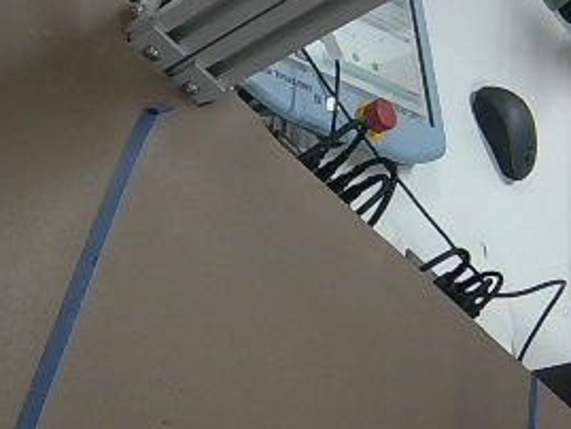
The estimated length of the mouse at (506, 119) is 10.0 cm.
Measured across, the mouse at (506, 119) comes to 5.7 cm.
